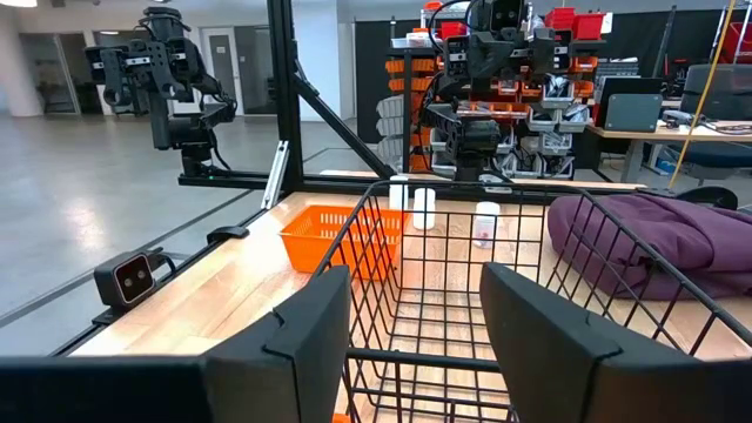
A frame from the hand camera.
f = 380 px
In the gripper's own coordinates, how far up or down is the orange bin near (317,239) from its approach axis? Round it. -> It's 5 in down.
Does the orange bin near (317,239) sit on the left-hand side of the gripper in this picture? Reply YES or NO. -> YES
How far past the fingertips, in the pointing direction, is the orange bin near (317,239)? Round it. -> Around 13 in forward.
